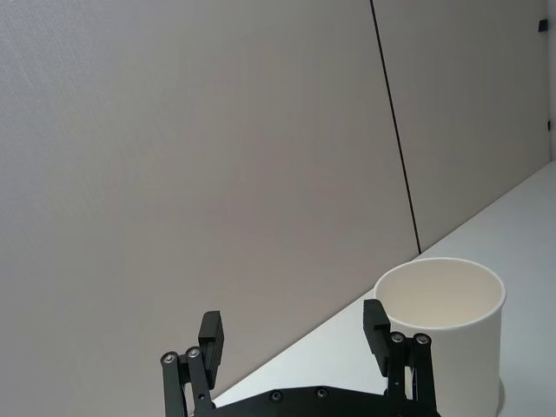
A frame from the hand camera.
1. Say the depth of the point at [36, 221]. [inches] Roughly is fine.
10in
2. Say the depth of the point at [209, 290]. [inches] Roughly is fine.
14in
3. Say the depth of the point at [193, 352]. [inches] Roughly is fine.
6in
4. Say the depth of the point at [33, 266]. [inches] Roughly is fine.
10in
